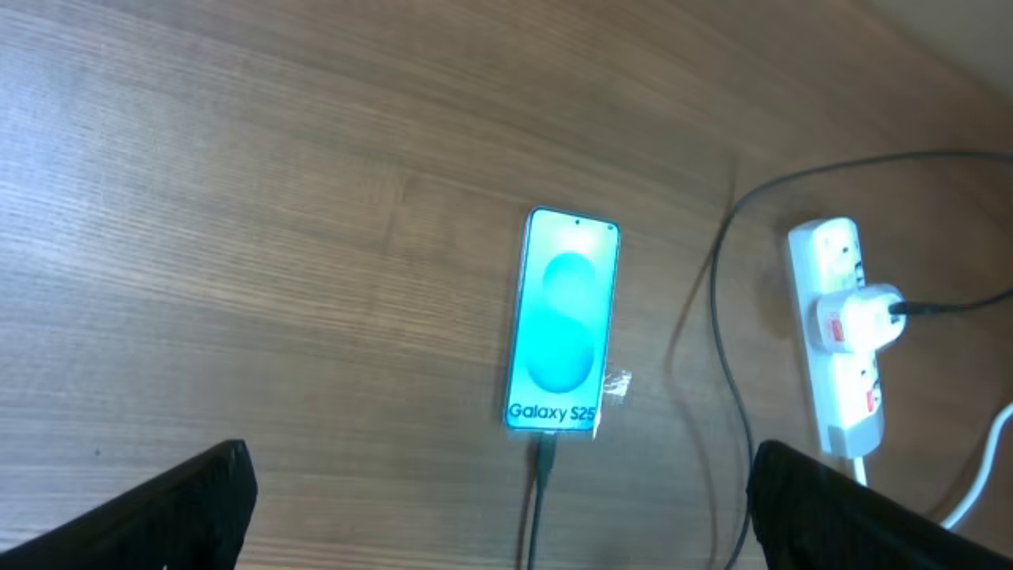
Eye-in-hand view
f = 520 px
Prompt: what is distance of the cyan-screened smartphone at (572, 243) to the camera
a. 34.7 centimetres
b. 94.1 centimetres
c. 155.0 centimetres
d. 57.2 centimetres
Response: a. 34.7 centimetres

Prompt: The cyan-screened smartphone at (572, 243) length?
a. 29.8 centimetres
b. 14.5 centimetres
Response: b. 14.5 centimetres

